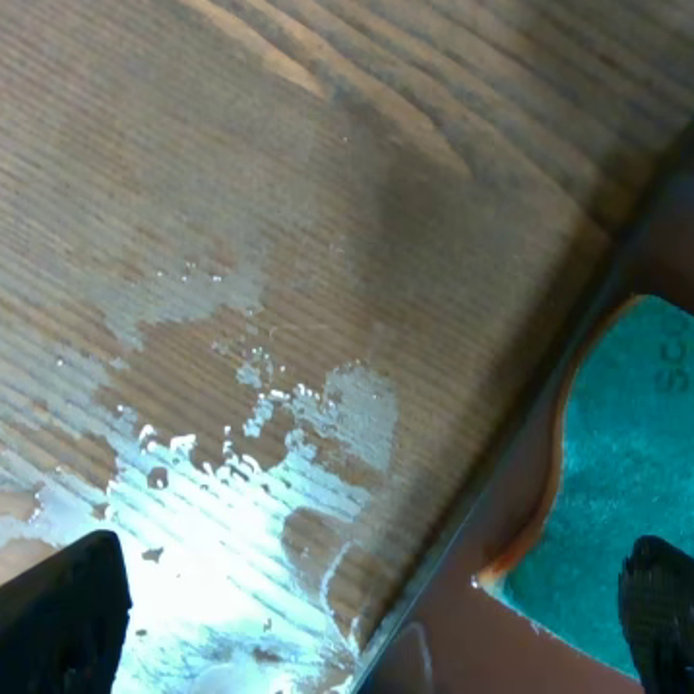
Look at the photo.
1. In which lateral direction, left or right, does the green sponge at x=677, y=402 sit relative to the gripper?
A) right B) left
A
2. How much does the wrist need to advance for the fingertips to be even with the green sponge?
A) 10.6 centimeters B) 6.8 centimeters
A
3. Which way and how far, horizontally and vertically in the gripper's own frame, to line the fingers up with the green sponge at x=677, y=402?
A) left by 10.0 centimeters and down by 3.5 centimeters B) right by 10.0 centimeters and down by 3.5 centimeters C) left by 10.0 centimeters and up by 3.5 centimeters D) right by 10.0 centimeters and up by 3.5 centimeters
B
